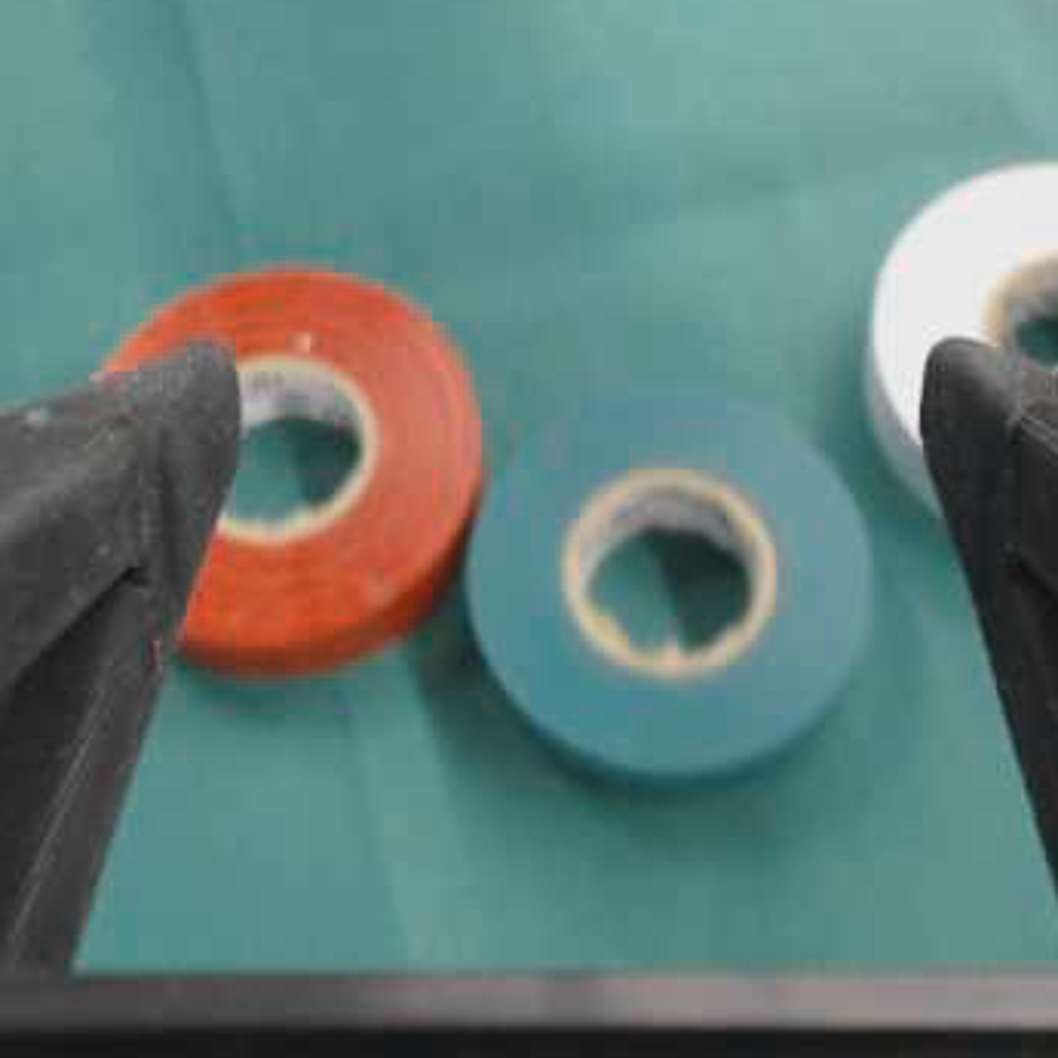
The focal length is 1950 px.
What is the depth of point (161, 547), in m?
0.144
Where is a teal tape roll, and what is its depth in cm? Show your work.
Location: (706, 467)
Edge pixels: (470, 588), (869, 588)
Apparent span = 869 - 470 = 399 px
Real span ~ 7.0 cm
Depth = focal length * real span / apparent span = 1950 * 7.0 / 399 = 34.2 cm
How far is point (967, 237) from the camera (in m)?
0.377
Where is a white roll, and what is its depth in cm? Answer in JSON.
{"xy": [1031, 243], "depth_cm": 37.6}
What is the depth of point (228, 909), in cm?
33.6
